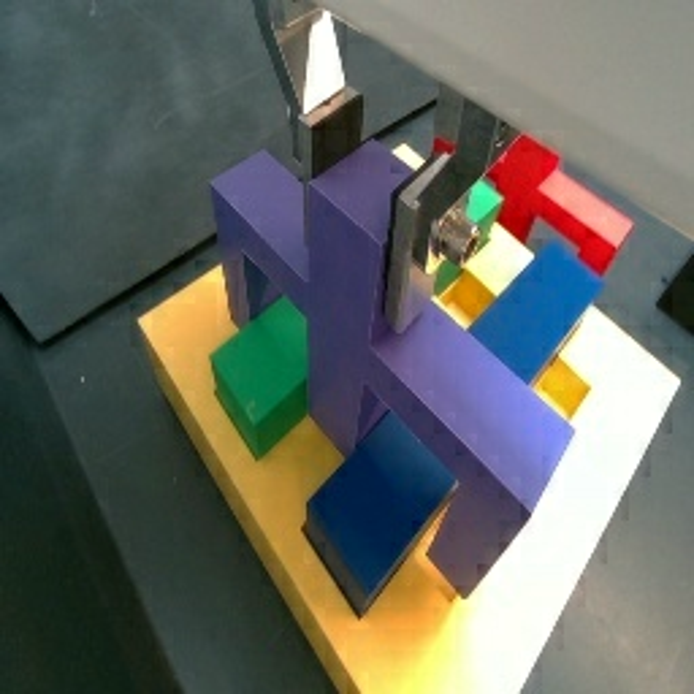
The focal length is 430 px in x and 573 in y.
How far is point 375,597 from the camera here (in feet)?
0.579

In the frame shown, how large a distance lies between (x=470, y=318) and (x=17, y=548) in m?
0.262

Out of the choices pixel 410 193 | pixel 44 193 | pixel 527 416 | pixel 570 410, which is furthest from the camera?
pixel 44 193

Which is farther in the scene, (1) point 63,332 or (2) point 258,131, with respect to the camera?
(2) point 258,131

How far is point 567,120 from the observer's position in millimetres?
63

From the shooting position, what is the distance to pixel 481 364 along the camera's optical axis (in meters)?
0.145

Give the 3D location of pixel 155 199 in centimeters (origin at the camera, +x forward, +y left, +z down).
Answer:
(32.3, 14.0, -8.6)

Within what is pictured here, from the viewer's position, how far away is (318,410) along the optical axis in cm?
19.7

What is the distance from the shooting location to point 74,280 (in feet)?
0.972

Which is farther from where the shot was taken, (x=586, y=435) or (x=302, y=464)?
(x=586, y=435)

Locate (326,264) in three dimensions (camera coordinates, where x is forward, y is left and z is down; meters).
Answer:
(0.143, 0.004, -0.022)

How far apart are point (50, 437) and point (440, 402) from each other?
0.222 metres

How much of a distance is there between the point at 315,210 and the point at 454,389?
6.3cm

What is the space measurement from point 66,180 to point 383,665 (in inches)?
11.84

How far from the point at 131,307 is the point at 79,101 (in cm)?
11.1

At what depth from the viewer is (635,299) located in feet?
1.192

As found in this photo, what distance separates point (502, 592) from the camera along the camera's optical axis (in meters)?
0.190

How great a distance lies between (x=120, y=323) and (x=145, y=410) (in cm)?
6.3

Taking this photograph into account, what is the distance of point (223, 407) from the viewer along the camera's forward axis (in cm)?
22.1

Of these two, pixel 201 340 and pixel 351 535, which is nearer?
pixel 351 535

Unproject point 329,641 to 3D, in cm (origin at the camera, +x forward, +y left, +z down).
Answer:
(17.6, 0.4, 9.1)

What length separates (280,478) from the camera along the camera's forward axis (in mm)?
206

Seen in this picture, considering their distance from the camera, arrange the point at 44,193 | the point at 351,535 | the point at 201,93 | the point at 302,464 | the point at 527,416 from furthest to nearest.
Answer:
the point at 201,93
the point at 44,193
the point at 302,464
the point at 351,535
the point at 527,416
